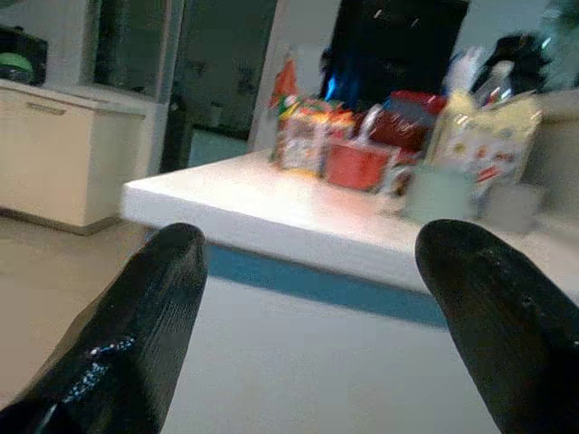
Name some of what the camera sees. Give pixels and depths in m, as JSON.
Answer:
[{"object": "printed bag", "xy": [475, 131], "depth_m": 0.659}]

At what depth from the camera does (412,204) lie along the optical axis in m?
0.501

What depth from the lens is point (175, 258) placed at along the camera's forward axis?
76 millimetres

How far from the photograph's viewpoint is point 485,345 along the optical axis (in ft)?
0.242

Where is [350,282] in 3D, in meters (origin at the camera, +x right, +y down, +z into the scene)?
(0.062, 0.070, 0.362)

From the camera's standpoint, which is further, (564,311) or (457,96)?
(457,96)

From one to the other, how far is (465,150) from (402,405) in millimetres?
474

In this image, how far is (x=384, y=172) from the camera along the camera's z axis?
75.3 centimetres

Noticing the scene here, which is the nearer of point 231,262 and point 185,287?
point 185,287

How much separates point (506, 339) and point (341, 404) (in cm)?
38.3

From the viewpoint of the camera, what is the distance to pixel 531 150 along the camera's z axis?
2.326 ft

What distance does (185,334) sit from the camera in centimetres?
8.1

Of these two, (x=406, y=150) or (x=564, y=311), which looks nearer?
(x=564, y=311)

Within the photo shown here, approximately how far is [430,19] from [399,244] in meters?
0.772

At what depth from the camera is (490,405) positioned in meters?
0.075

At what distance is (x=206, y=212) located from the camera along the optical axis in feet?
1.113

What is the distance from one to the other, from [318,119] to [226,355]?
526 mm

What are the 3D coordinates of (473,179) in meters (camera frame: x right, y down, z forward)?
(0.237, -0.042, 0.462)
